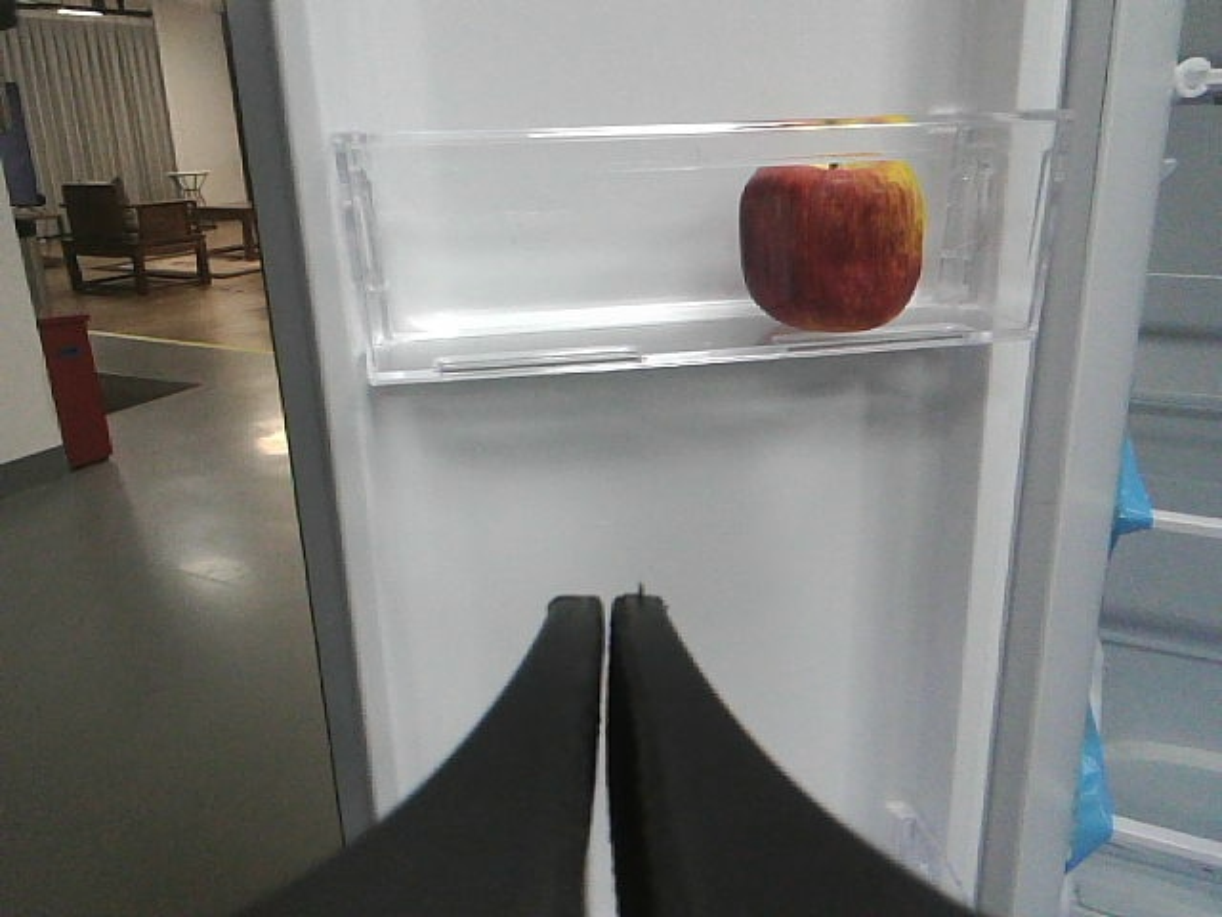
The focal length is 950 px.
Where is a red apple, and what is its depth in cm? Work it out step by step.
Location: (833, 245)
Opposite edges: (739, 246), (923, 246)
Span in the image = 923 - 739 = 184 px
Actual span ~ 7.2 cm
Depth = focal length * actual span / span in the image = 950 * 7.2 / 184 = 37.2 cm
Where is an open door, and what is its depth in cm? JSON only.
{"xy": [671, 516], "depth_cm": 48.4}
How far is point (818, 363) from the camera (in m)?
0.465
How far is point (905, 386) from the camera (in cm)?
47.9
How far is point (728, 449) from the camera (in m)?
0.475
